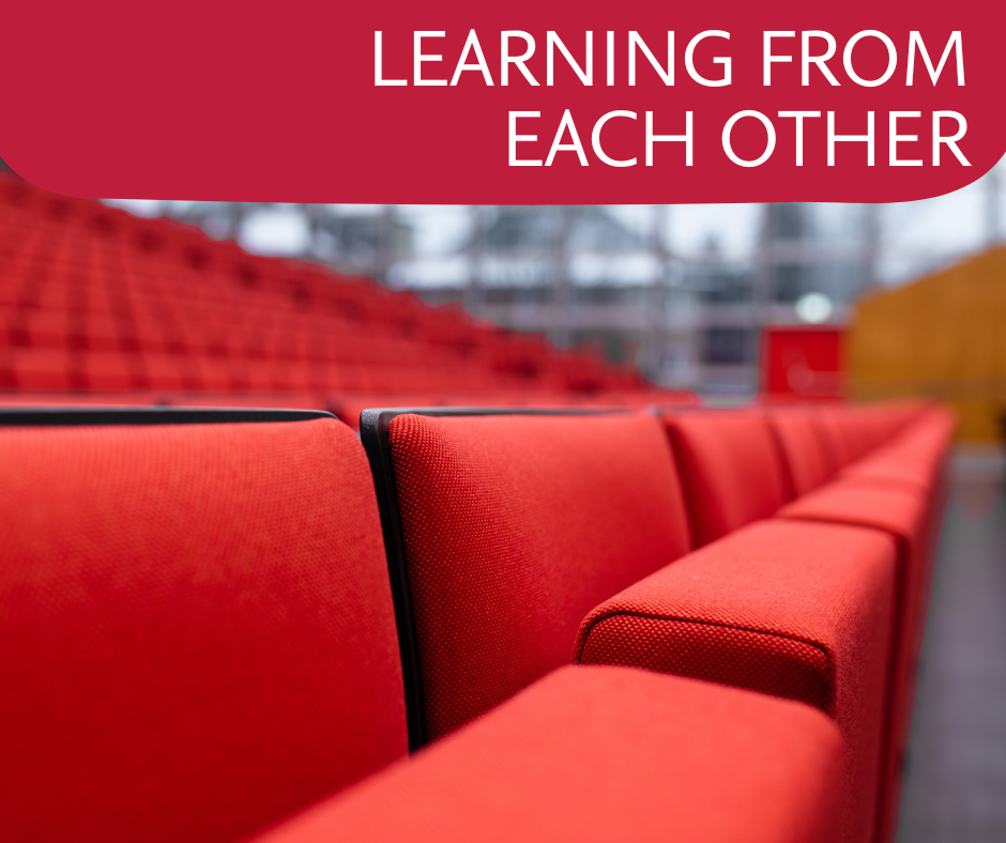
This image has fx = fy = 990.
Operator: The red chair at pixel (726, 470) is how far from the camera?
A: 168.2 cm
B: 277.7 cm
C: 458.5 cm
D: 757.1 cm
Robot: A
Operator: Which lies at the greater depth: the red seat cushion at pixel (523, 541) or point (273, 670)?
A: point (273, 670)
B: the red seat cushion at pixel (523, 541)
Robot: B
Operator: Please determine how far apart the red seat cushion at pixel (523, 541) and the red chair at pixel (726, 470) are.
A: 44.9 cm
B: 27.7 cm
C: 72.8 cm
Robot: C
Operator: Can you tell how far point (188, 592) is from the camera?
A: 77.4 cm
B: 119.9 cm
C: 50.0 cm
Robot: A
Operator: Distance of point (277, 450) from the lens?
A: 46.2 cm
B: 86.2 cm
C: 13.3 cm
D: 24.8 cm
Robot: B
